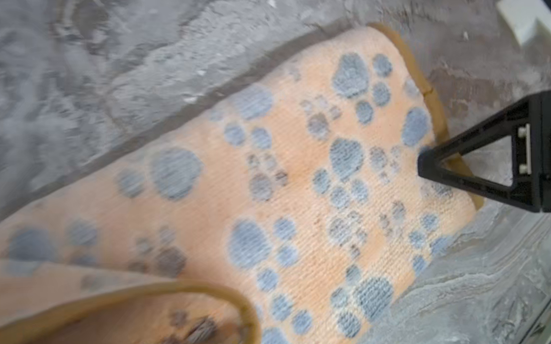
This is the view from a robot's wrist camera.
Input: Estimate, in the real 3D scene, the distance from the spot at x=398, y=129 to the spot at x=340, y=114.
(1) 19.3 cm
(2) 9.3 cm
(3) 4.4 cm
Output: 3
Input: What depth does the camera see the spot at x=204, y=165 at?
(1) 19.0 cm
(2) 32.0 cm
(3) 11.3 cm
Output: 1
Input: Could you tell me how far apart the spot at x=241, y=165 and the spot at x=250, y=219 really are?
(1) 4.4 cm
(2) 3.0 cm
Output: 2
Input: How far does the camera sit from the spot at x=241, y=165?
(1) 19.6 cm
(2) 39.6 cm
Output: 1
Input: Camera distance of the spot at x=236, y=124?
(1) 13.6 cm
(2) 9.2 cm
(3) 20.0 cm
(4) 29.4 cm
Output: 3
Input: What's the depth to the spot at x=250, y=219?
(1) 3.5 cm
(2) 6.2 cm
(3) 10.9 cm
(4) 19.2 cm
Output: 4
Input: What's the camera's distance to the spot at x=340, y=114?
(1) 148.8 cm
(2) 21.9 cm
(3) 78.6 cm
(4) 41.5 cm
Output: 2
Input: Depth reading at the spot at x=274, y=217?
(1) 19.7 cm
(2) 42.8 cm
Output: 1
